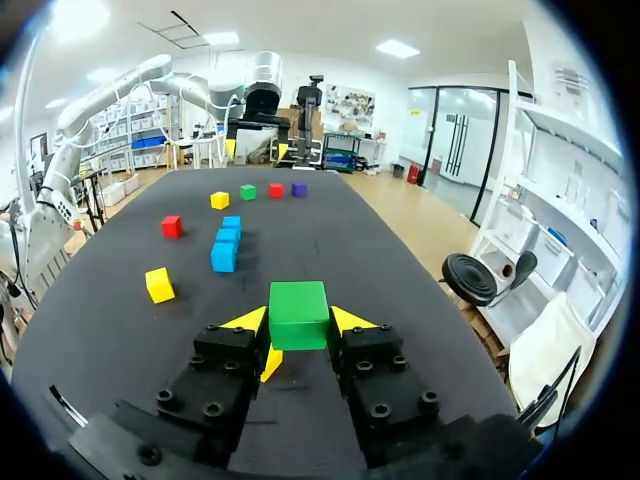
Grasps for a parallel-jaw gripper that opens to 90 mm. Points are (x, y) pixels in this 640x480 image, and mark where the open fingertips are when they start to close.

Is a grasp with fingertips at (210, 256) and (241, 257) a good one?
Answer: Yes

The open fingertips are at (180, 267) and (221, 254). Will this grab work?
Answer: No

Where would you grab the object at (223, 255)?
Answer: [[207, 261], [241, 262]]

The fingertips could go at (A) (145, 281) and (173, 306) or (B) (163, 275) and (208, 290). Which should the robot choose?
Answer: A

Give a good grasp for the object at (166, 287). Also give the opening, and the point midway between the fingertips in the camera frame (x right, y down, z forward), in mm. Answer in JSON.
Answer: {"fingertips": [[145, 295], [180, 284]], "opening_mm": 53, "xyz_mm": [-182, 74, 217]}

